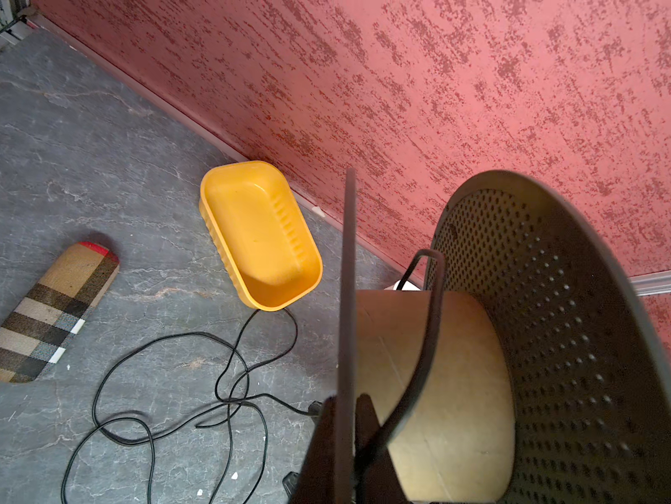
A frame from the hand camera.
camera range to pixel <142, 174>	466 millimetres
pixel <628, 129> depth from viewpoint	372 millimetres
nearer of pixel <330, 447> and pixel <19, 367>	pixel <330, 447>
